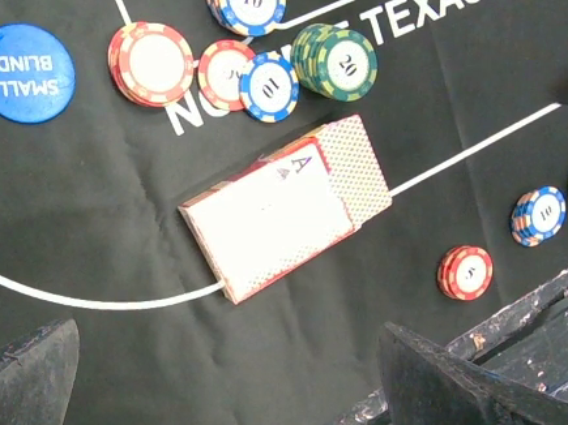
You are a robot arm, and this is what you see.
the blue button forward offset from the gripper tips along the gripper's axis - 16.8 cm
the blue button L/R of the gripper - Left
